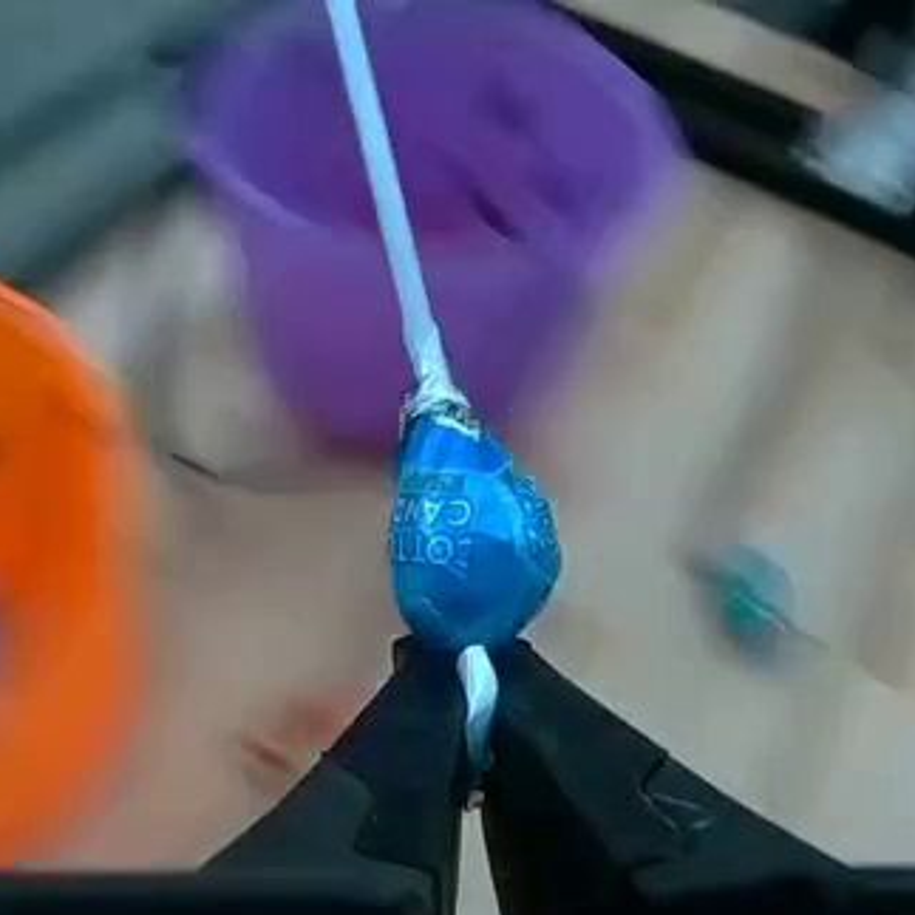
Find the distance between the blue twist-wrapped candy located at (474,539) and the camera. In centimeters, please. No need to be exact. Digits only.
10
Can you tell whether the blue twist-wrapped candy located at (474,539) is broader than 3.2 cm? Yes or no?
no
